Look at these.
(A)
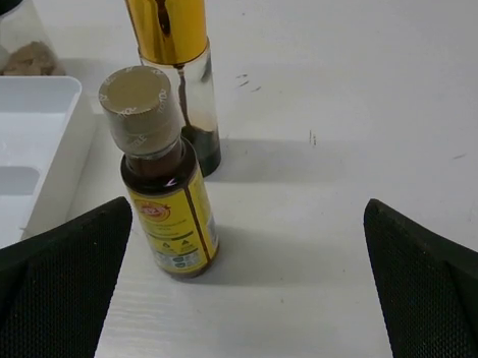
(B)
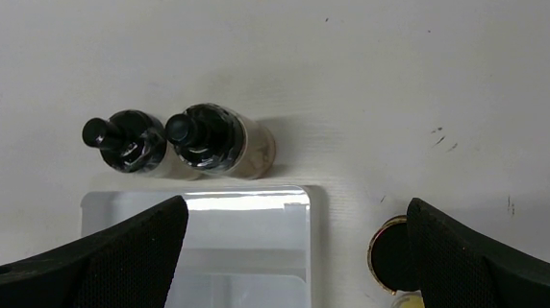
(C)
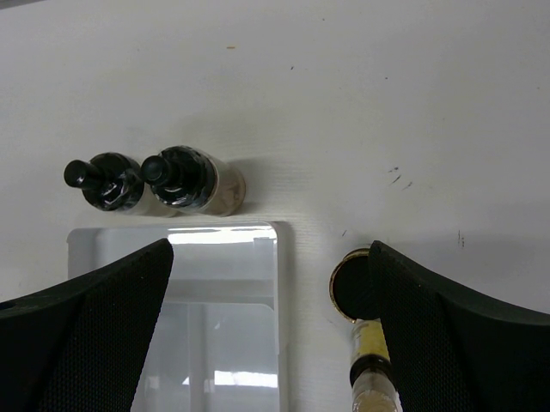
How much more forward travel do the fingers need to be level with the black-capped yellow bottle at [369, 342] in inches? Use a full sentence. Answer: The fingertips would draw even with the black-capped yellow bottle at [369, 342] after a forward move of 0.5 in.
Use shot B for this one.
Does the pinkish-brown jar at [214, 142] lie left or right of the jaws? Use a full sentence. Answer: Relative to the end effector, the pinkish-brown jar at [214, 142] falls on the left.
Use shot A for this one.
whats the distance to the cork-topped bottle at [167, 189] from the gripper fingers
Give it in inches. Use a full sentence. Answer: From the fingertips, the distance to the cork-topped bottle at [167, 189] comes to 1.9 in.
